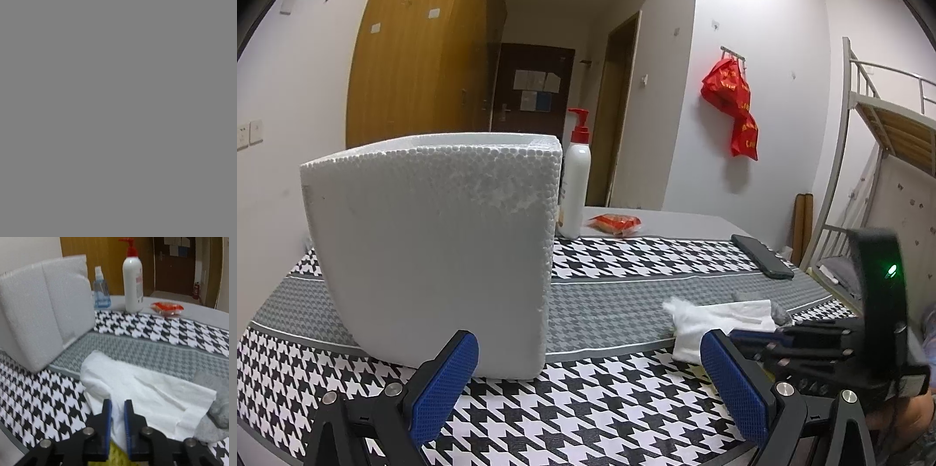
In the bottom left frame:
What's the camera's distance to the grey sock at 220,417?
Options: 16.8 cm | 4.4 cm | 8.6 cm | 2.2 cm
8.6 cm
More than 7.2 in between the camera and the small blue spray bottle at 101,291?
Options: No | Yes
Yes
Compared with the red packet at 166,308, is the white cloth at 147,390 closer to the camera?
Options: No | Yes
Yes
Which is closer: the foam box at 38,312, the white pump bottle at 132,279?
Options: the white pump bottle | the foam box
the foam box
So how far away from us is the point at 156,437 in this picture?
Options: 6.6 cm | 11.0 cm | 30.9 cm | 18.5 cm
6.6 cm
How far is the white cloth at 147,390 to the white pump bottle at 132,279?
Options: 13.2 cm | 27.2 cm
27.2 cm
